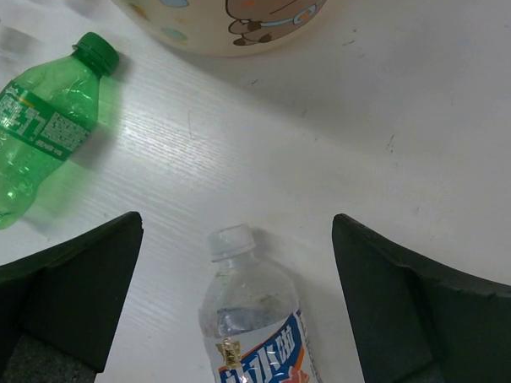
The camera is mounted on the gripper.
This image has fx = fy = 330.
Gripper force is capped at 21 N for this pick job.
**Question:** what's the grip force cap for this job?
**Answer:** The grip force is capped at 21 N.

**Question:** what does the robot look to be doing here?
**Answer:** It looks like the gripper is lining up to pick up the clear bottle between its jaws.

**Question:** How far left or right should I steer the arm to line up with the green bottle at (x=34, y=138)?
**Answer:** left 13.9 cm

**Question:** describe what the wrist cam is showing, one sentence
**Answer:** A dark gripper is open above a scuffed white surface with a clear bottle with a blue and white label, a green plastic bottle, and part of a cartoon-printed container at the top edge.

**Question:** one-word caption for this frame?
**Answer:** Bottles

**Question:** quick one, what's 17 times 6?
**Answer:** 17 times 6 is 102.

